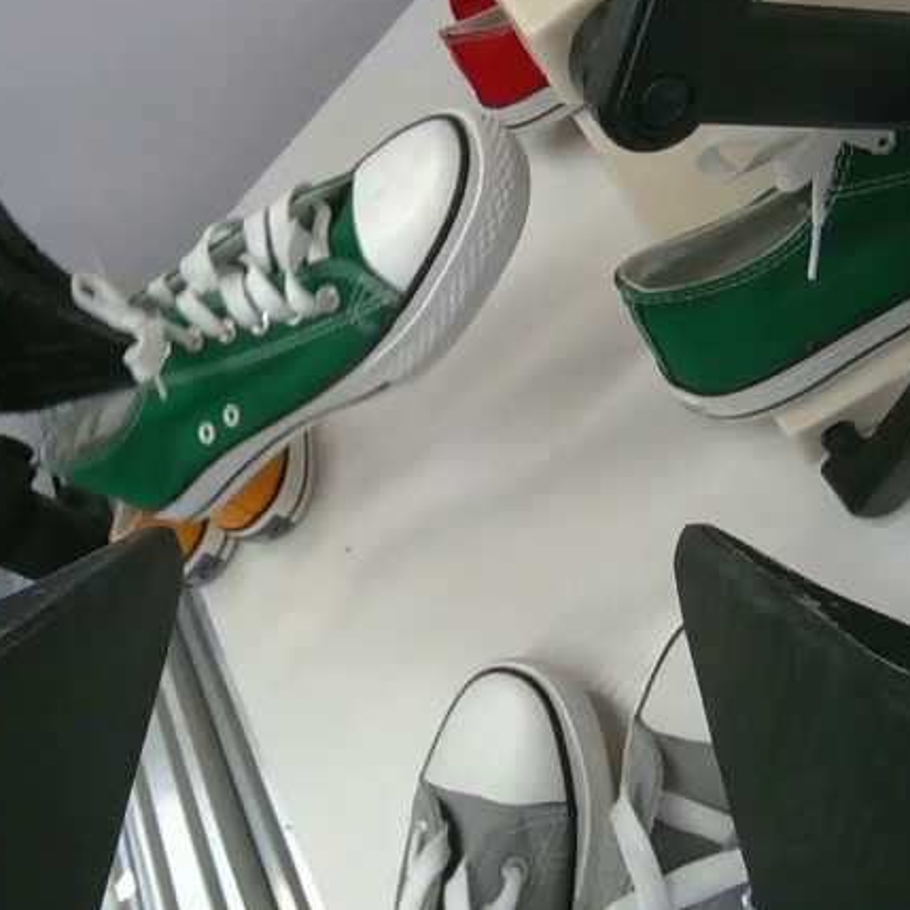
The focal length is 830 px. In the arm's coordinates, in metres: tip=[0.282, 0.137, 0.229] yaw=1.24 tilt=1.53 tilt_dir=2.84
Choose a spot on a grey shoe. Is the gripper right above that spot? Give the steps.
Grey shoe: pixel (516, 785)
Spot straight below the gripper: (770, 796)
Offset right in the picture ≈ -0.079 m
Offset up in the picture ≈ 0.007 m
Picture right, in the arm's axes = (cos(yaw), sin(yaw)) = (cos(1.24), sin(1.24)) = (0.325, 0.946)
Picture up, in the arm's axes = (-sin(yaw), cos(yaw)) = (-0.946, 0.325)
Move = offset right · picture right + offset up · picture up = -0.079 · (0.325, 0.946) + 0.007 · (-0.946, 0.325) = (-0.032, -0.072) m
Target = tip + move = (0.282, 0.137) + (-0.032, -0.072) = (0.250, 0.065) m
Length of the move = √((-0.032)² + (-0.072)²) = 0.079 m
Lined up (within 0.02 m)? 0.079 ≥ 0.02, so no
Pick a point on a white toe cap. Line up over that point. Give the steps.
White toe cap: pixel (497, 749)
Spot straight below the gripper: (770, 796)
Offset right in the picture ≈ -0.087 m
Offset up in the picture ≈ 0.021 m
Picture right, in the arm's axes = (cos(yaw), sin(yaw)) = (cos(1.24), sin(1.24)) = (0.325, 0.946)
Picture up, in the arm's axes = (-sin(yaw), cos(yaw)) = (-0.946, 0.325)
Move = offset right · picture right + offset up · picture up = -0.087 · (0.325, 0.946) + 0.021 · (-0.946, 0.325) = (-0.048, -0.075) m
Target = tip + move = (0.282, 0.137) + (-0.048, -0.075) = (0.234, 0.062) m
Length of the move = √((-0.048)² + (-0.075)²) = 0.089 m
Lined up before moving (within 0.02 m)? 0.089 ≥ 0.02, so no
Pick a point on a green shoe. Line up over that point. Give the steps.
Green shoe: pixel (304, 308)
Spot straight below the gripper: (770, 796)
Offset right in the picture ≈ -0.084 m
Offset up in the picture ≈ 0.142 m
Picture right, in the arm's axes = (cos(yaw), sin(yaw)) = (cos(1.24), sin(1.24)) = (0.325, 0.946)
Picture up, in the arm's axes = (-sin(yaw), cos(yaw)) = (-0.946, 0.325)
Move = offset right · picture right + offset up · picture up = -0.084 · (0.325, 0.946) + 0.142 · (-0.946, 0.325) = (-0.162, -0.033) m
Target = tip + move = (0.282, 0.137) + (-0.162, -0.033) = (0.120, 0.104) m
Length of the move = √((-0.162)² + (-0.033)²) = 0.165 m
Lined up before moving (within 0.02 m)? 0.165 ≥ 0.02, so no
